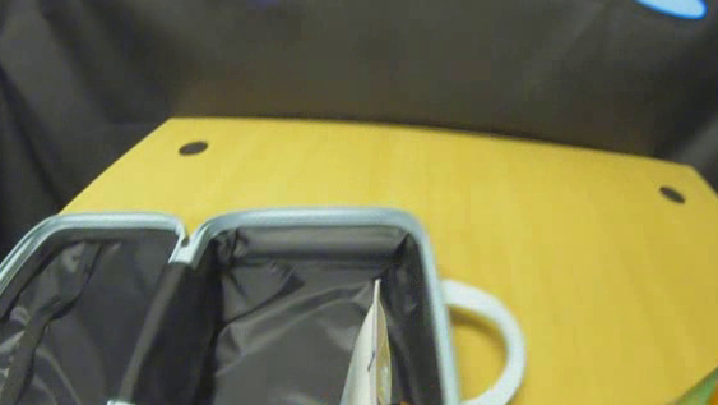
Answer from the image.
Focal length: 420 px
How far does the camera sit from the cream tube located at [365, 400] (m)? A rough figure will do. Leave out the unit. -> 0.11
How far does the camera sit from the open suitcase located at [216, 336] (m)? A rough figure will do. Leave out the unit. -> 0.33
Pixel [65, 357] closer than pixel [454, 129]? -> yes
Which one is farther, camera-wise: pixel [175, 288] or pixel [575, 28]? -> pixel [575, 28]
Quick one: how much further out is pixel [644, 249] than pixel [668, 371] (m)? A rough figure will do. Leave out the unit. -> 0.16
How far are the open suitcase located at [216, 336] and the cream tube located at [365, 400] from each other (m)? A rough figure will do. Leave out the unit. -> 0.26
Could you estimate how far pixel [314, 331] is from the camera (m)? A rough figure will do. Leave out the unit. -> 0.34
